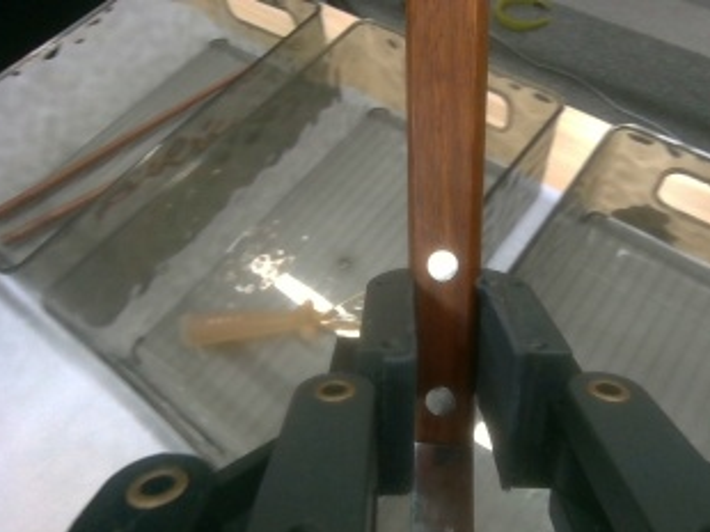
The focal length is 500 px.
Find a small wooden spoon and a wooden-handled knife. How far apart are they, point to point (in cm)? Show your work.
Small wooden spoon: at (262, 329), depth ≈ 30.4 cm
Wooden-handled knife: at (443, 138), depth ≈ 8.1 cm
Offset in the image plane ≈ 10.7 cm
Depth offset = 30.4 - 8.1 = 22.3 cm
Distance = √(offset in the image plane² + depth offset²) = √(10.7² + 22.3²) = 24.7 cm
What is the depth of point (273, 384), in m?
0.29
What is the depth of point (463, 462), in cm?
9.2
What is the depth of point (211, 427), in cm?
28.4
